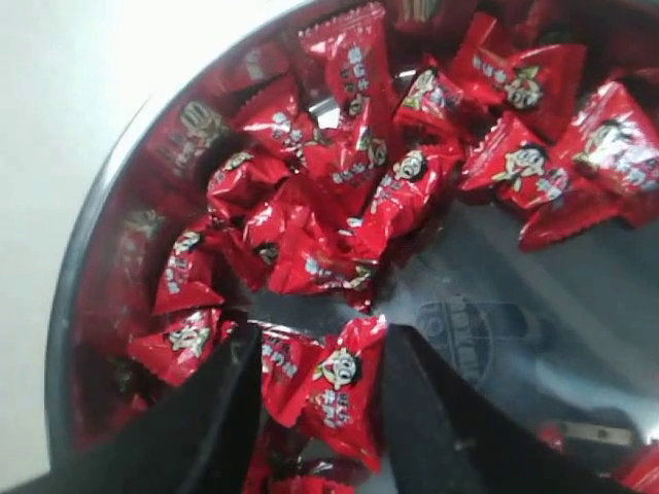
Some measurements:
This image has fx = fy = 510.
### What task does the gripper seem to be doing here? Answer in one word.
Grasping

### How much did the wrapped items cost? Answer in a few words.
Can't tell from the photo

### Tell me the distance from the viewpoint to the spot at (463, 341). Measure in meters. Roughly is fine. Answer in a sentence.
The camera sees the spot at (463, 341) at a depth of 0.16 meters.

### From the camera's point of view, is point (252, 474) more than 0.3 meters away? Reply YES or NO.
NO.

### What depth does the camera see point (19, 387) at? Measure in meters. Roughly is fine. Answer in a sentence.
The z-distance from the camera to point (19, 387) is 0.21 meters.

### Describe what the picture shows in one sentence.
Dark gripper fingers reach toward small items in shiny red wrappers with cartoon faces, scattered in a round metal container.

### What is the distance between point (89, 323) and the spot at (463, 341), measured point to point? Measure in meters. Roughly is fine. Answer in a sentence.
Between point (89, 323) and the spot at (463, 341), the distance is 0.12 meters.

